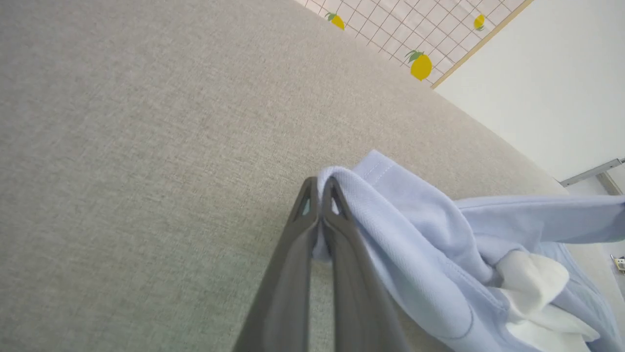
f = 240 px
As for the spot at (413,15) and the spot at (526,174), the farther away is the spot at (413,15).
